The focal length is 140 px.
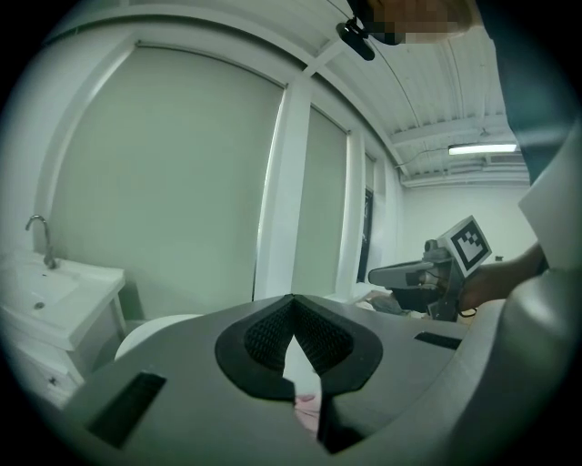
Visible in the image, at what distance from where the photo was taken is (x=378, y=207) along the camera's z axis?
2.168 meters

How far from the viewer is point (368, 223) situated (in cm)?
222.6

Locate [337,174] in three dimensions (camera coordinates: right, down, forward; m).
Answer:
(0.558, -0.665, 1.552)

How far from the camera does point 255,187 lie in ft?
3.261

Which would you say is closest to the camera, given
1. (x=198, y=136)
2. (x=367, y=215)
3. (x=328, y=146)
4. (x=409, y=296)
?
(x=409, y=296)

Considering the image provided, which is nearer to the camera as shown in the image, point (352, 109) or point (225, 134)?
point (225, 134)

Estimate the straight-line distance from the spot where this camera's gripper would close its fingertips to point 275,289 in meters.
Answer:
0.904

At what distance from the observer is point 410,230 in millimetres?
2699

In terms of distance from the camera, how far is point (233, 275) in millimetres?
922

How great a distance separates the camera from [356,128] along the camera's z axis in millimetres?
1596

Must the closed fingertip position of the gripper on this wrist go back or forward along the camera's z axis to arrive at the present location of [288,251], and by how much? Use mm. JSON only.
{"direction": "forward", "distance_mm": 861}

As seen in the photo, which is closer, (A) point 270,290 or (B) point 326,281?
(A) point 270,290

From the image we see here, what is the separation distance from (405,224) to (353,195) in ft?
7.769

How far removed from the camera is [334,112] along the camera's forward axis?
1.384m

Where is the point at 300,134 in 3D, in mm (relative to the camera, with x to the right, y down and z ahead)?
(73, -781, 997)

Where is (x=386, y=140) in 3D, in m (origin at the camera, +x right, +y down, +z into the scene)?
(1.625, -1.513, 1.825)

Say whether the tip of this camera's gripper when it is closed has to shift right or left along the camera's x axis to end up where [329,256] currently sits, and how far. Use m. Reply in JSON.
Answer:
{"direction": "right", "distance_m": 0.422}

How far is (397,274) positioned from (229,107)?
137.0cm

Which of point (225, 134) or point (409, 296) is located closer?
point (409, 296)

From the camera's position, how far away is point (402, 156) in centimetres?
226.3

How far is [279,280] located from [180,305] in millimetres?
711

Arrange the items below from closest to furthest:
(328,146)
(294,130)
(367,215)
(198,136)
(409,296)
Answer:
(409,296) → (198,136) → (294,130) → (328,146) → (367,215)

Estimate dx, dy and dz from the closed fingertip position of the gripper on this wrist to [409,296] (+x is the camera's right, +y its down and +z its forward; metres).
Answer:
(0.183, 0.056, 0.059)

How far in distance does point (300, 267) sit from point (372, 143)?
7.278 ft

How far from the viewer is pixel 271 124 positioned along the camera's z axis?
1031mm

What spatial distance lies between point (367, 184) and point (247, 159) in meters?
2.017

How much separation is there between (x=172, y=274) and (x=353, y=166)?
2122mm
